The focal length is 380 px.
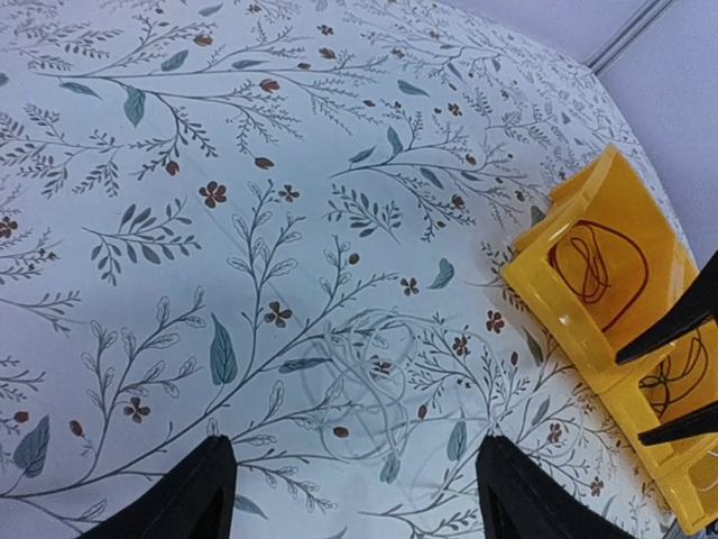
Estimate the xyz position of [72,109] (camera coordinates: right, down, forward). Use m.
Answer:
(-0.187, -0.102, 0.191)

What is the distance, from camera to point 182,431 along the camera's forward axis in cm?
15.5

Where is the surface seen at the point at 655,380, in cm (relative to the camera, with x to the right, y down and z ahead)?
(30.4, 11.7, 29.2)

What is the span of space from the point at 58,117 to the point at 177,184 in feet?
0.35

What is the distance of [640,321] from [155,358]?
0.32 metres

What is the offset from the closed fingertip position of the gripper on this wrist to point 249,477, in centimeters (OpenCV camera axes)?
(-5.1, 5.0, 6.4)

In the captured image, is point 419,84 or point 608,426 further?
point 419,84

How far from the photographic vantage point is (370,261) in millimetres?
229

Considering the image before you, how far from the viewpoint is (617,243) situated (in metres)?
0.31

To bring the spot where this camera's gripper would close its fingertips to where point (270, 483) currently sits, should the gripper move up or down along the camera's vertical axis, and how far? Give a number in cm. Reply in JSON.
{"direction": "down", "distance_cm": 5.3}

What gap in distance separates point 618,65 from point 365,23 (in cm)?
62.0

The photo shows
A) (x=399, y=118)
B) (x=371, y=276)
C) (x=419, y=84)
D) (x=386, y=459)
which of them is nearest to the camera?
(x=386, y=459)

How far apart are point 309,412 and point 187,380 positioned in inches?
2.44

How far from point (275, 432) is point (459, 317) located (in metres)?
0.13

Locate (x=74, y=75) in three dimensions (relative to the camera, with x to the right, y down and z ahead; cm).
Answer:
(-20.1, -13.5, 20.0)

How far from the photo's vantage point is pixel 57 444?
12.8 cm

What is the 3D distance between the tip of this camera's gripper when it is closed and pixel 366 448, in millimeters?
101

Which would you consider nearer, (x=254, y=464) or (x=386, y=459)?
(x=254, y=464)

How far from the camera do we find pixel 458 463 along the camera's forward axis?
7.78 inches

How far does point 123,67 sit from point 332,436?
0.28 metres

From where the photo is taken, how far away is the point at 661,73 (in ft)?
1.69

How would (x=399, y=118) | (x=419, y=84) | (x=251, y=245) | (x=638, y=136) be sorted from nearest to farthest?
(x=251, y=245)
(x=399, y=118)
(x=419, y=84)
(x=638, y=136)

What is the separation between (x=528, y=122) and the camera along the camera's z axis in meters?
0.38

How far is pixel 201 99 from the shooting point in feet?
0.76

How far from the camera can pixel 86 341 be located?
152mm

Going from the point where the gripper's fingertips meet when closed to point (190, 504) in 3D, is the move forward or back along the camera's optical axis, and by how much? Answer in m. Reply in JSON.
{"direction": "back", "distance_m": 0.028}

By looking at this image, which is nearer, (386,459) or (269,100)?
(386,459)
